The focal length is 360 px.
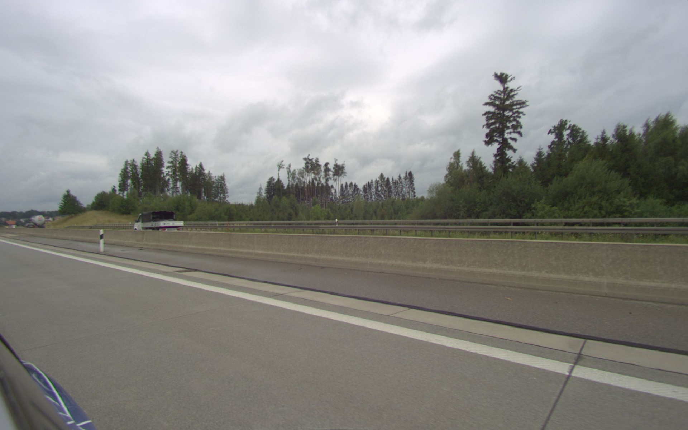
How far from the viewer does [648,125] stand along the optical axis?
46.2m

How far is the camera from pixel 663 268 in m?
5.62

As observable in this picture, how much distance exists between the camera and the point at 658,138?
38573 mm

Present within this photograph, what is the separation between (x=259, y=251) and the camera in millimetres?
12327

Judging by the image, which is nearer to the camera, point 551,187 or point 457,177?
point 551,187

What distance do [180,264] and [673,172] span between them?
157 ft

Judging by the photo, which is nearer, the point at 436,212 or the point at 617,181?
the point at 617,181

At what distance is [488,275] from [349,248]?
3.72m

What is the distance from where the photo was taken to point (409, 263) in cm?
854

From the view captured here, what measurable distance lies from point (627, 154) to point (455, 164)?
935 inches

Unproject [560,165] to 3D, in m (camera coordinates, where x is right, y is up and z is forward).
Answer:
(28.05, 5.89, 45.18)

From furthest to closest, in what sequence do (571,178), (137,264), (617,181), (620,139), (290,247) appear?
(620,139), (571,178), (617,181), (137,264), (290,247)

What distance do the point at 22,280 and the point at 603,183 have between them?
43.6m

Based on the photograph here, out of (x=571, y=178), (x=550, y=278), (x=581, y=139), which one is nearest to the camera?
(x=550, y=278)

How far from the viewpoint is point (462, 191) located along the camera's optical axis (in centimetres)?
5280

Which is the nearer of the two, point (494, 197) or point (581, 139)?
point (494, 197)

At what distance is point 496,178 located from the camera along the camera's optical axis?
5293cm

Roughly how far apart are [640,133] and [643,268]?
180 ft

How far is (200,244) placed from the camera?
15082mm

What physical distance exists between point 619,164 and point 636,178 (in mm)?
2772

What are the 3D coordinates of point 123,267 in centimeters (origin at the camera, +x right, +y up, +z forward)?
(-711, -172, 1178)

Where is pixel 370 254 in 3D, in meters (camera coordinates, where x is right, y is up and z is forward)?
(0.83, -1.04, 9.29)

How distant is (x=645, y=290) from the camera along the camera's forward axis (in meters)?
5.69
